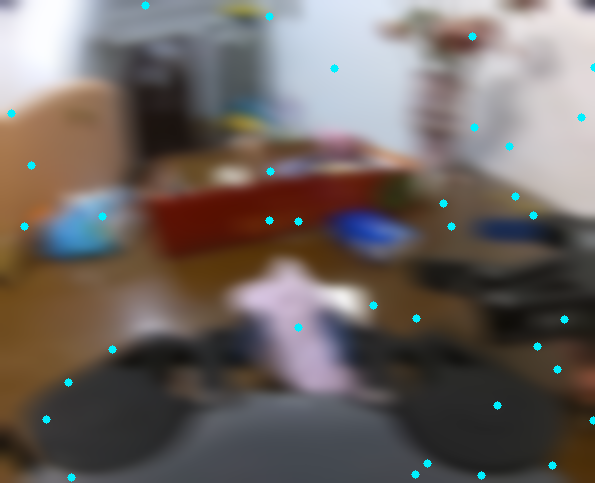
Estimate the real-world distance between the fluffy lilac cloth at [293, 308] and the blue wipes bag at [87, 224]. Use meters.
0.287
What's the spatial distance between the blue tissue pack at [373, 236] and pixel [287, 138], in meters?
1.822
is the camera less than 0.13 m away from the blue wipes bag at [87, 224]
no
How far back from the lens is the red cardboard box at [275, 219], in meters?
0.292
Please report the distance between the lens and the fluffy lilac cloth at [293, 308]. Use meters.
0.157
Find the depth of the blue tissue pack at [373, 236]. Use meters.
0.258
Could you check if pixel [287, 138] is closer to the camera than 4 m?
yes
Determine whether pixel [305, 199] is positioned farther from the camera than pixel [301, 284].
yes
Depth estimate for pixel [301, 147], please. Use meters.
0.490
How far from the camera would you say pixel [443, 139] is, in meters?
0.546
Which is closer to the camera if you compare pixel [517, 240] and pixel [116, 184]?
pixel [517, 240]
